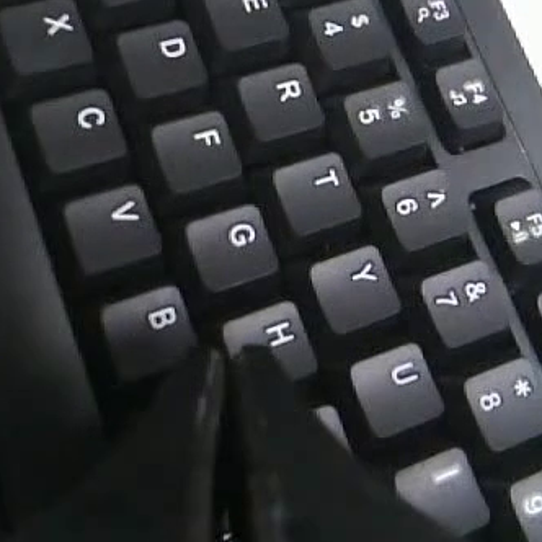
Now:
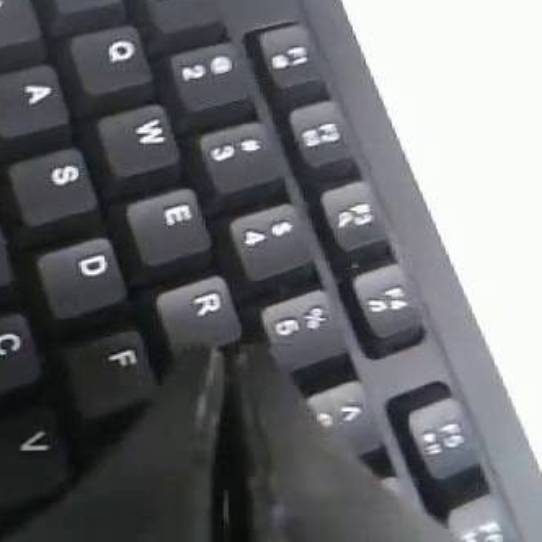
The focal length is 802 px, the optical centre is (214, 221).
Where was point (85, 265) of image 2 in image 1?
[161, 45]
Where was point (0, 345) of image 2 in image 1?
[81, 116]
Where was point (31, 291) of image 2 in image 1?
[108, 69]
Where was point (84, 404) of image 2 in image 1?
[164, 174]
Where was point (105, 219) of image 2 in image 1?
[177, 5]
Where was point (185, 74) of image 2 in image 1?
out of view
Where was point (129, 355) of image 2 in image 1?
[207, 131]
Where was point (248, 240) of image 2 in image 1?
[321, 29]
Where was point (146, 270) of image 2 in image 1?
[220, 53]
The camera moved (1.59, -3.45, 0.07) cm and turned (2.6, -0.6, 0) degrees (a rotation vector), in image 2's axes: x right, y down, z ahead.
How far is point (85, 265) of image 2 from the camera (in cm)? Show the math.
Match in image 1: (161, 45)
Lens distortion: small
Corrected for the turn = (161, 45) rotated by (-2.6, 0.6, 0) degrees = (170, 83)
Parallax in y = 83 - 265 = -182 px
Pixels from centre = 83 - 221 = -138 px
Depth = (focal length × move down - pixels from centre × move ahead) / parallax = (802 × (-3.45) - (-138) × 0.07) / (-182) = (-2766.9 - (-9.66)) / (-182) = -2757.24 / (-182) = 15.1 cm
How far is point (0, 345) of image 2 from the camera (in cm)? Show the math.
Match in image 1: (81, 116)
Lens distortion: small
Corrected for the turn = (81, 116) rotated by (-2.6, 0.6, 0) degrees = (90, 153)
Parallax in y = 153 - 345 = -192 px
Pixels from centre = 153 - 221 = -68 px
Depth = (focal length × move down - pixels from centre × move ahead) / parallax = (802 × (-3.45) - (-68) × 0.07) / (-192) = (-2766.9 - (-4.76)) / (-192) = -2762.14 / (-192) = 14.4 cm
